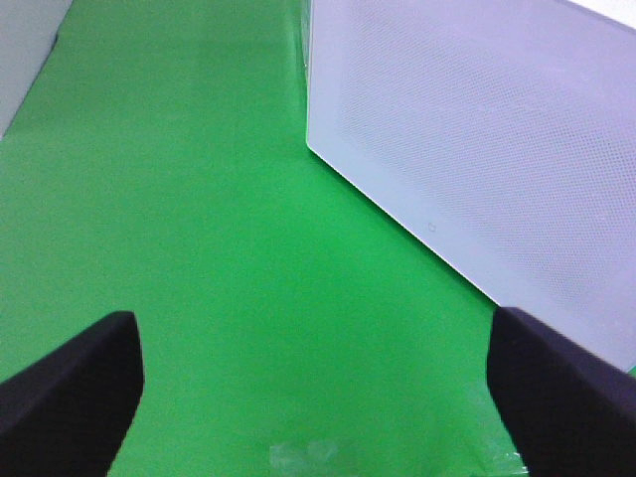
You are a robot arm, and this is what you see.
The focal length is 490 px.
the spot at pixel (600, 270) or the spot at pixel (47, 77) farther away - the spot at pixel (47, 77)
the spot at pixel (97, 317) or the spot at pixel (168, 26) farther away - the spot at pixel (168, 26)
the spot at pixel (82, 215) or the spot at pixel (559, 310) farther away - the spot at pixel (82, 215)
the spot at pixel (561, 351) camera range - 9.5 cm
